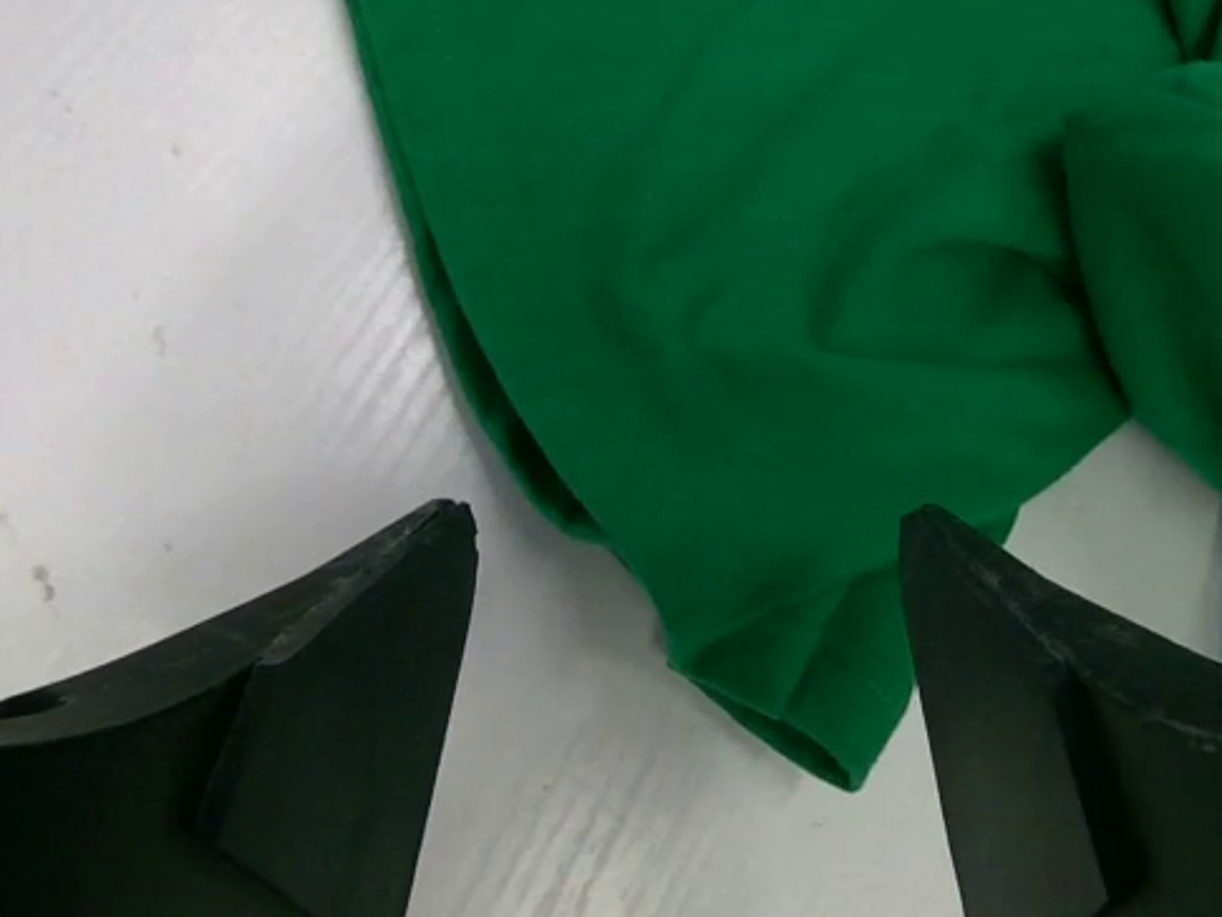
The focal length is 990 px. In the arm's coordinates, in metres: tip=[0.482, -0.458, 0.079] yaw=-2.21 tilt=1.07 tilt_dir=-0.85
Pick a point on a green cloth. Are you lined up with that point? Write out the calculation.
Green cloth: at (845, 172)
Going straight down, the gripper lands at: (631, 520)
Gap right in the picture ≈ 0.052 m
Gap up in the picture ≈ 0.078 m
Picture right, in the arm's axes = (cos(yaw), sin(yaw)) = (cos(-2.21), sin(-2.21)) = (-0.597, -0.803)
Picture up, in the arm's axes = (-sin(yaw), cos(yaw)) = (0.803, -0.597)
Move = gap right × picture right + gap up × picture up = 0.052 × (-0.597, -0.803) + 0.078 × (0.803, -0.597) = (0.032, -0.088) m
Goal = tip + move = (0.482, -0.458) + (0.032, -0.088) = (0.514, -0.546) m
Length of the move = √(0.032² + (-0.088)²) = 0.094 m
Lined up (within 0.02 m)? 0.094 ≥ 0.02, so no
